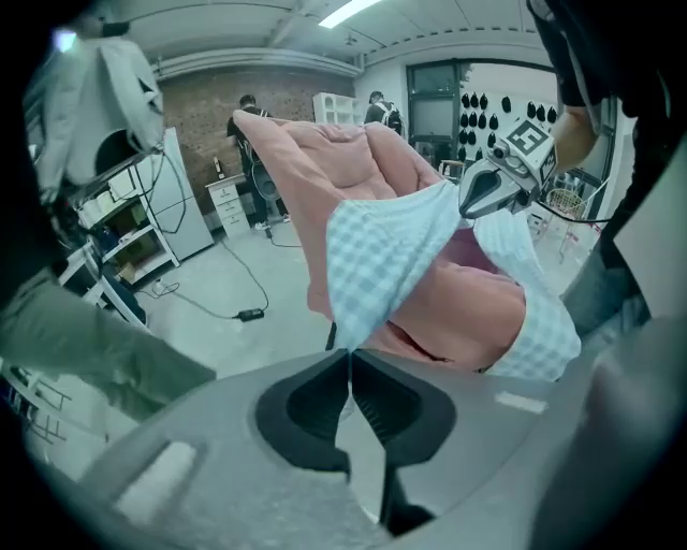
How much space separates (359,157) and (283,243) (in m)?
1.32

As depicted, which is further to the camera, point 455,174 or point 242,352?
point 455,174

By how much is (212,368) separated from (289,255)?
1.03 meters

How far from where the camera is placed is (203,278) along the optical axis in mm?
1190

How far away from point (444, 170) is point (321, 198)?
3006 millimetres

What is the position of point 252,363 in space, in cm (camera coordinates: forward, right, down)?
(64.1, -44.7, 43.8)

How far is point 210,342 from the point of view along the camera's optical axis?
2.344 ft

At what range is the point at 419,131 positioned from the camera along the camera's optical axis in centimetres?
234.5

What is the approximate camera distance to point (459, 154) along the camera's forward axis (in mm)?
2056

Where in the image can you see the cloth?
(376, 258)

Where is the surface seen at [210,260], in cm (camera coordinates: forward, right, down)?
(143.3, -146.1, -11.3)

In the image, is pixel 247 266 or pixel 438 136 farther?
pixel 438 136

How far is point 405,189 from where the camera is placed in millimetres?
583

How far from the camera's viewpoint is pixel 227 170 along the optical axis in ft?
5.98

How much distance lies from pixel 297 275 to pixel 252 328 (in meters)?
0.48

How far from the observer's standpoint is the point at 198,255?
5.159 feet

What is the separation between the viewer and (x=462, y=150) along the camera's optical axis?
200.5 centimetres

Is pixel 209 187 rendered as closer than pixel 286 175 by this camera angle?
No
